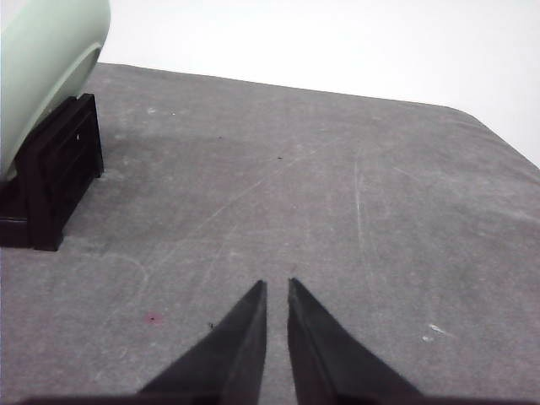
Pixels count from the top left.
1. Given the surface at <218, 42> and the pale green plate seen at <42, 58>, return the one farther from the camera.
Farther: the surface at <218, 42>
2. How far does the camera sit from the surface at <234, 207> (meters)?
The depth is 0.359 meters.
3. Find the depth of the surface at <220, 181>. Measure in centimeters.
It's roughly 39.4 centimeters from the lens.
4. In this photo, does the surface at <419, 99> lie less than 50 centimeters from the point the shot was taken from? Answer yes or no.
no
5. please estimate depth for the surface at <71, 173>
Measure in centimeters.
Approximately 30.8 centimeters.
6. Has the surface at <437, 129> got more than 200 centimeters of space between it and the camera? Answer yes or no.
no
